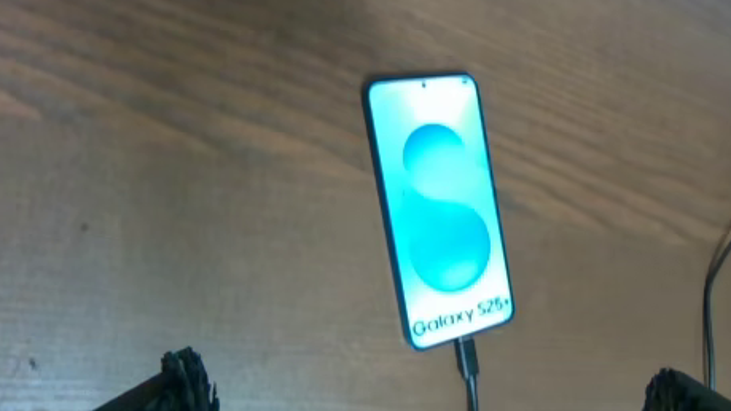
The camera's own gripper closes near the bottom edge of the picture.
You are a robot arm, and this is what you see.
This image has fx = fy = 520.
Query: In this image, how far are the gripper's fingertips from the phone at pixel [421, 109]?
A: 230mm
B: 66mm
C: 123mm
D: 429mm
Result: A
